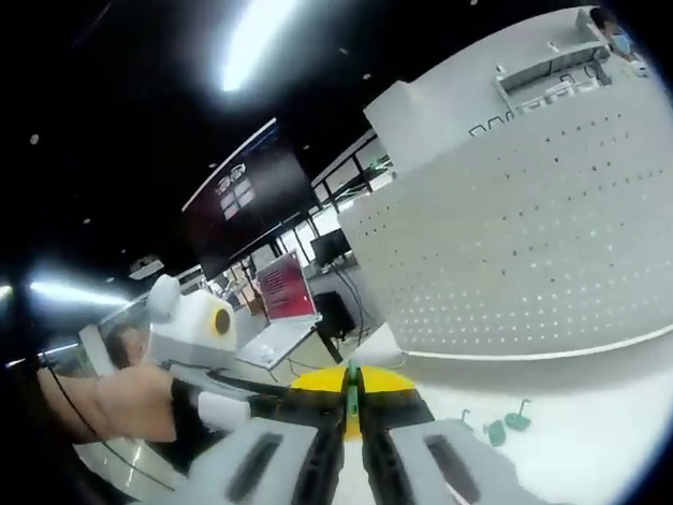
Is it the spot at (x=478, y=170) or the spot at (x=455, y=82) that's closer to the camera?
spot at (x=478, y=170)
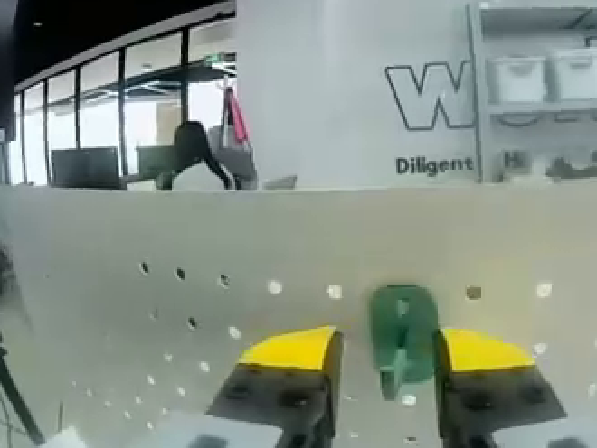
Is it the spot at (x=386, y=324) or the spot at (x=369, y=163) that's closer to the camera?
spot at (x=386, y=324)
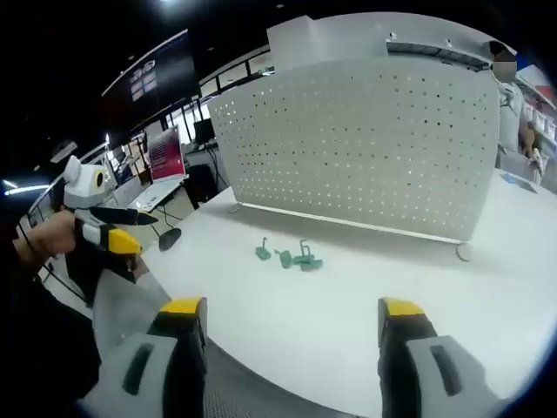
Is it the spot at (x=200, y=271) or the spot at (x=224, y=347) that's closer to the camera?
spot at (x=224, y=347)
